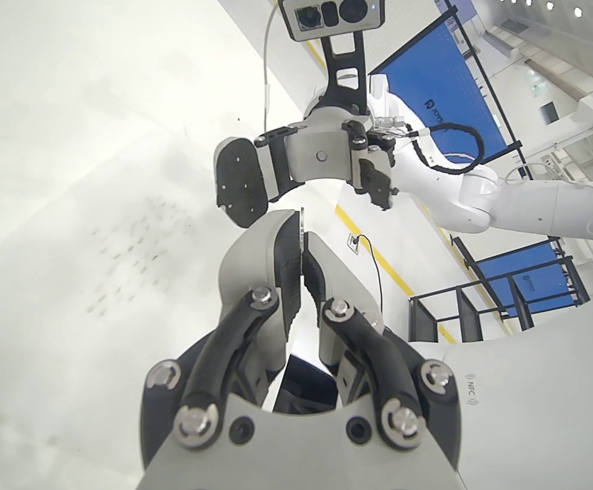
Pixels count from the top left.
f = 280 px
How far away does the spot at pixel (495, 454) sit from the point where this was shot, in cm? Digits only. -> 29
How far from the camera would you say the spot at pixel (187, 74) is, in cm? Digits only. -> 42
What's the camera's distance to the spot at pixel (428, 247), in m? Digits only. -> 3.33
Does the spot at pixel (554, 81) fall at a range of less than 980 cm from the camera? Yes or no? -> yes
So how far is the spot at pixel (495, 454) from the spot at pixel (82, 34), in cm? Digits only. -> 68
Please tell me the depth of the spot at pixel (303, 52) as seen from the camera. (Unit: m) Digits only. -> 2.50
